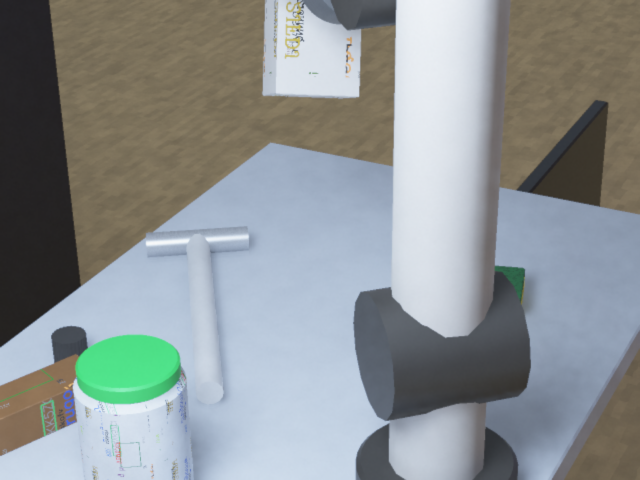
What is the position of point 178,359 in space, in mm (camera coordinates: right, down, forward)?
(-110, 93, 1090)

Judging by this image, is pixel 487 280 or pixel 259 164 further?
pixel 259 164

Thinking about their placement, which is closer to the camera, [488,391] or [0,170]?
[488,391]

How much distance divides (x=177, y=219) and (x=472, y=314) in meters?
0.635

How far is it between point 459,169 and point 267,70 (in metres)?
0.376

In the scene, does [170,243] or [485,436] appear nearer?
[485,436]

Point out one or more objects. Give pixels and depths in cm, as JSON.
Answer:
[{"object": "cap", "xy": [68, 342], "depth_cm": 131.5}, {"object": "jar", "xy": [133, 410], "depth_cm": 106.0}]

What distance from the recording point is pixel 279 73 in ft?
4.126

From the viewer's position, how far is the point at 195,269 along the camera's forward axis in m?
1.445

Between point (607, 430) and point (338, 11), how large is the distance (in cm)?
174.0

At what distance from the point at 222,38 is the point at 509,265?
314.7 cm

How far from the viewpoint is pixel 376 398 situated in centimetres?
108.1

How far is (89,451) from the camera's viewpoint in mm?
1091

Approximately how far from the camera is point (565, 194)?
9.197ft

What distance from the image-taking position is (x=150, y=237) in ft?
4.948

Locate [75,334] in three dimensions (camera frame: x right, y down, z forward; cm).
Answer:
(-23.1, 8.9, 132.7)

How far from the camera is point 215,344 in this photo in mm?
1321

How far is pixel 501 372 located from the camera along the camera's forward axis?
105.0 cm
